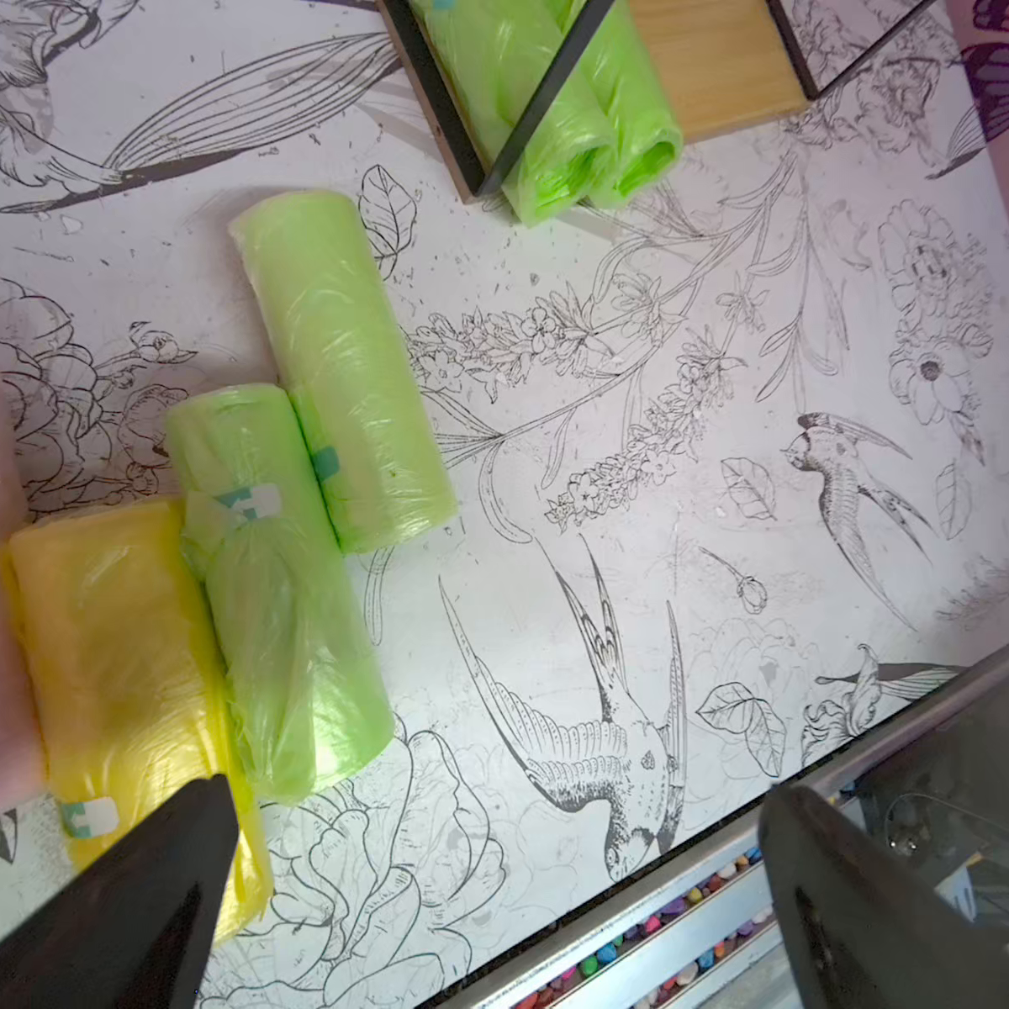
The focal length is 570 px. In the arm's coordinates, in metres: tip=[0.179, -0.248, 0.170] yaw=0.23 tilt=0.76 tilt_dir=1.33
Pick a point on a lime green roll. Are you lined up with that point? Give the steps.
Lime green roll: pixel (492, 39)
Going straight down, the gripper lands at: (369, 705)
Gap right in the image ≈ 0.038 m
Gap up in the image ≈ 0.264 m
Image right, in the arm's axes = (cos(yaw), sin(yaw)) = (cos(0.23), sin(0.23)) = (0.974, 0.228)
Image up, in the arm's axes = (-sin(yaw), cos(yaw)) = (-0.228, 0.974)
Move = gap right × image right + gap up × image up = 0.038 × (0.974, 0.228) + 0.264 × (-0.228, 0.974) = (-0.023, 0.266) m
Goal = tip + move = (0.179, -0.248) + (-0.023, 0.266) = (0.156, 0.018) m
Distance to move = √((-0.023)² + 0.266²) = 0.267 m
Lined up (within 0.02 m)? 0.267 ≥ 0.02, so no
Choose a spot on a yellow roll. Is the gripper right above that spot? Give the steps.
Yellow roll: pixel (117, 632)
Going straight down, the gripper lands at: (369, 705)
Gap right in the image ≈ -0.079 m
Gap up in the image ≈ 0.025 m
Image right, in the arm's axes = (cos(yaw), sin(yaw)) = (cos(0.23), sin(0.23)) = (0.974, 0.228)
Image up, in the arm's axes = (-sin(yaw), cos(yaw)) = (-0.228, 0.974)
Move = gap right × image right + gap up × image up = -0.079 × (0.974, 0.228) + 0.025 × (-0.228, 0.974) = (-0.083, 0.006) m
Goal = tip + move = (0.179, -0.248) + (-0.083, 0.006) = (0.096, -0.242) m
Distance to move = √((-0.083)² + 0.006²) = 0.083 m
Lined up (within 0.02 m)? 0.083 ≥ 0.02, so no
